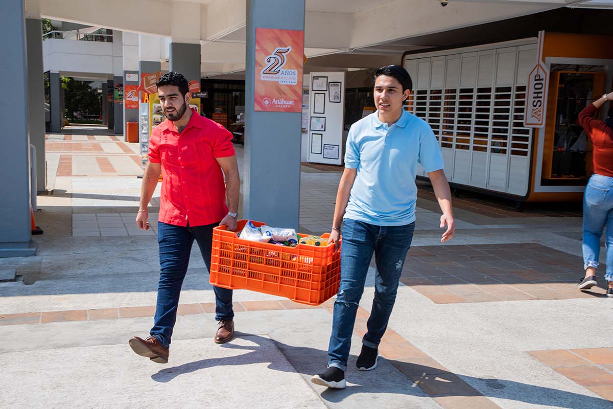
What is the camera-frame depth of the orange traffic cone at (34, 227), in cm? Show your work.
Edge pixels: (32, 207), (33, 235)
Actual span across the line of sight ≈ 33.6 cm
Span in pixels = √((33 - 32)² + (235 - 207)²) = 28 px
Focal length ≈ 640 px
Depth = focal length · actual span / span in pixels = 640 · 33.6 / 28 = 768.0 cm
